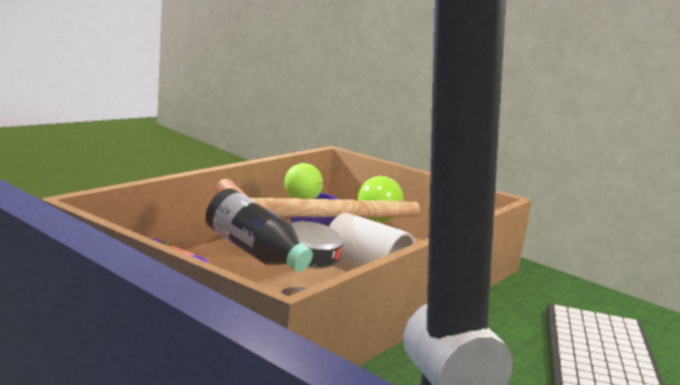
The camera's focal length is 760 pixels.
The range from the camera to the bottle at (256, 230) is 88 centimetres.
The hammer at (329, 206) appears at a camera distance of 108 centimetres.
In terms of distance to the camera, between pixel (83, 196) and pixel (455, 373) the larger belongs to pixel (83, 196).
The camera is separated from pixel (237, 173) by 120 centimetres.
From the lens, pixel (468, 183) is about 58 centimetres away.
